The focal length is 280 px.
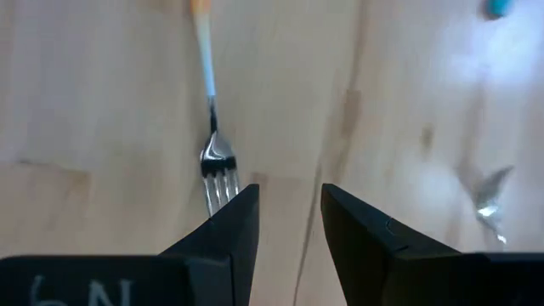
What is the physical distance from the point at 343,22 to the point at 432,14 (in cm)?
7.4

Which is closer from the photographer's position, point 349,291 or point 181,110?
point 349,291

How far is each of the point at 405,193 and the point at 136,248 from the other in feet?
0.61

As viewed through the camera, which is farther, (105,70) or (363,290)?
(105,70)

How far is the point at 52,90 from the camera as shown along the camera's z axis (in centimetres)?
14.2

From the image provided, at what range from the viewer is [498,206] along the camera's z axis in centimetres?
23.3

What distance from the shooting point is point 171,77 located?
0.515 feet

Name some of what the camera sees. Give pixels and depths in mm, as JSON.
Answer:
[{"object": "red-handled fork", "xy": [212, 161], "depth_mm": 166}]

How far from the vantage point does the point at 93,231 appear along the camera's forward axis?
0.15m

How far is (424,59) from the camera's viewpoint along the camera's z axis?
20.3 cm

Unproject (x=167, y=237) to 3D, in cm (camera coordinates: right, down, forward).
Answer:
(-6.1, 5.0, 16.2)

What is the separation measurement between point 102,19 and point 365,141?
0.574 ft

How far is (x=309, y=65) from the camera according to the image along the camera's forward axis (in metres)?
0.18

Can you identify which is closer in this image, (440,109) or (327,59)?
(327,59)

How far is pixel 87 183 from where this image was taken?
0.489 feet

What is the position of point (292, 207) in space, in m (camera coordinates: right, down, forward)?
(0.015, 0.036, 0.183)

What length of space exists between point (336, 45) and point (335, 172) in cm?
8.5

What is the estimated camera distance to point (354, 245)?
77 millimetres
